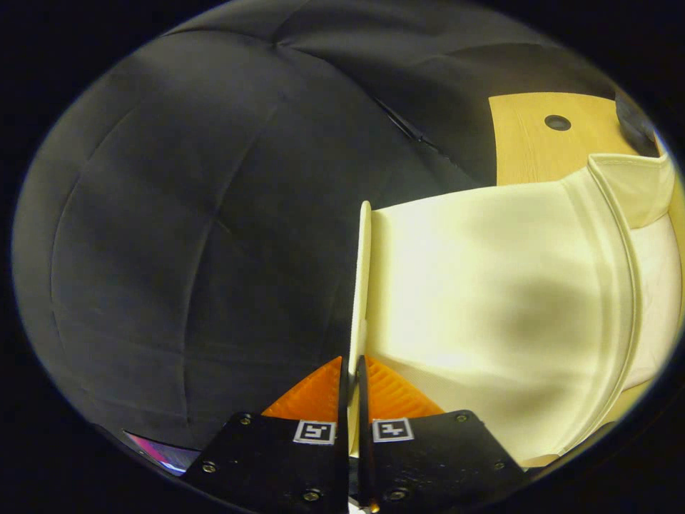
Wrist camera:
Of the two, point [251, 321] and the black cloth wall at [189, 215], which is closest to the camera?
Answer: the black cloth wall at [189, 215]
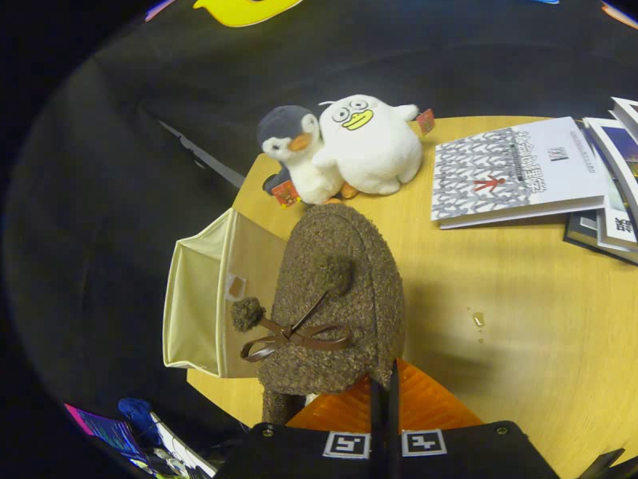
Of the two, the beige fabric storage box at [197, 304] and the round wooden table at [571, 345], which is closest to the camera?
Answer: the round wooden table
